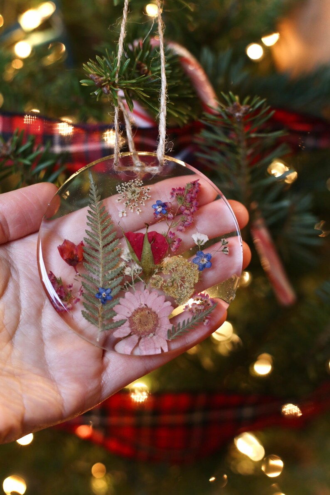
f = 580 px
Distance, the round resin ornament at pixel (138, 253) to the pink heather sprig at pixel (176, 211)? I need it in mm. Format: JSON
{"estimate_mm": 26}
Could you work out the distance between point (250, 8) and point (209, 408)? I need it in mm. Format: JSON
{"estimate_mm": 221}
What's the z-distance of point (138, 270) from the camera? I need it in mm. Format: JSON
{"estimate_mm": 246}
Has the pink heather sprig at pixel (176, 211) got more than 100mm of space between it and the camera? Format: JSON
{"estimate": true}
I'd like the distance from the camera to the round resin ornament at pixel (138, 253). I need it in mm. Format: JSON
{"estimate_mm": 247}
